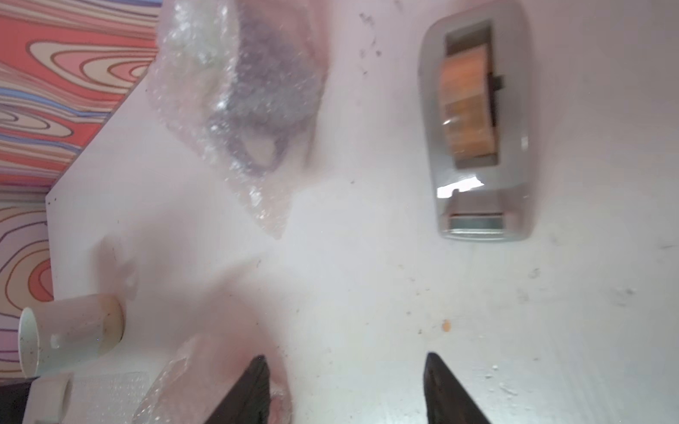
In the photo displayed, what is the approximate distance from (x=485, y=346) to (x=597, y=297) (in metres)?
0.068

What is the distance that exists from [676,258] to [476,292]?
98 mm

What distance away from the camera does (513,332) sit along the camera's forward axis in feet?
0.581

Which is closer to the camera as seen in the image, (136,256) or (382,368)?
(382,368)

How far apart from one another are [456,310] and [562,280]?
0.065 m

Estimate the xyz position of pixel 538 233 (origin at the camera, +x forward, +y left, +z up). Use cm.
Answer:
(17.0, -12.0, -1.2)

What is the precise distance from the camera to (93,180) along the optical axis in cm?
52.9

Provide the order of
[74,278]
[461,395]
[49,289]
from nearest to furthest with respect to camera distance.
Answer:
[461,395], [74,278], [49,289]

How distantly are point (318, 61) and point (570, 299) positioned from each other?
236 millimetres

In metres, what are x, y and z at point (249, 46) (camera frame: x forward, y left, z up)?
(0.182, 0.056, 0.097)

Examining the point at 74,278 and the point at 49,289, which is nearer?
the point at 74,278

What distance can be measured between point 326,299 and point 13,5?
477 millimetres

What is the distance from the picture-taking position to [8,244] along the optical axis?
64.5cm

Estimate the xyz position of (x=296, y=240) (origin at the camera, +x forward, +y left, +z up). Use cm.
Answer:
(27.2, 4.0, -2.4)

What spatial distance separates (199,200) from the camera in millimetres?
355

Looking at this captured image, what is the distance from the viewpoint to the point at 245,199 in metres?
0.211

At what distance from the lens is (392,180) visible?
222 millimetres

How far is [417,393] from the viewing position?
0.210m

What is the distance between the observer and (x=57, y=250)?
628 millimetres

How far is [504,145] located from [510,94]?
2.3cm

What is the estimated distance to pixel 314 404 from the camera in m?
0.258

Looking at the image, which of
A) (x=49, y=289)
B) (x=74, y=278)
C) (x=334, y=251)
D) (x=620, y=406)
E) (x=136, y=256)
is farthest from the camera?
(x=49, y=289)

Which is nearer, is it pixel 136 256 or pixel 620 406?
pixel 620 406
